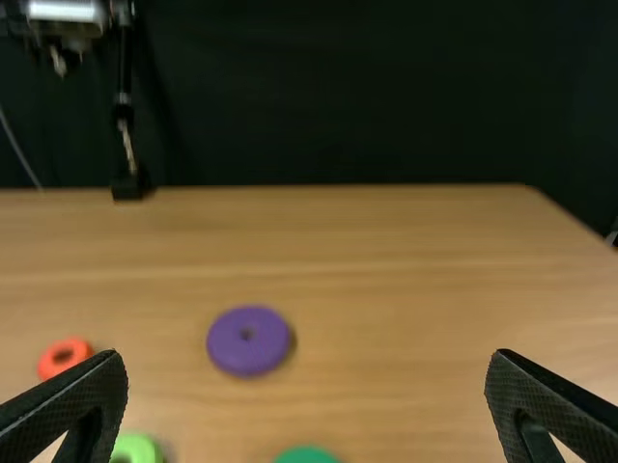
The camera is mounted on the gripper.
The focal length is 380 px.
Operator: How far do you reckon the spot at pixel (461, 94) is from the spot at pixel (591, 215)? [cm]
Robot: Approximately 41.2 centimetres
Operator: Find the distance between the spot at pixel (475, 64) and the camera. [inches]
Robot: Approximately 25.2 inches
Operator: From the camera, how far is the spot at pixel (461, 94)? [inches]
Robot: Approximately 26.2 inches
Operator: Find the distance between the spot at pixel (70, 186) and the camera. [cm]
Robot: Approximately 74.1 centimetres
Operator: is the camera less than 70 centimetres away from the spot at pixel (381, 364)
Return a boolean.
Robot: True
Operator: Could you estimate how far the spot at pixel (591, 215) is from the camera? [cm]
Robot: Approximately 78.9 centimetres
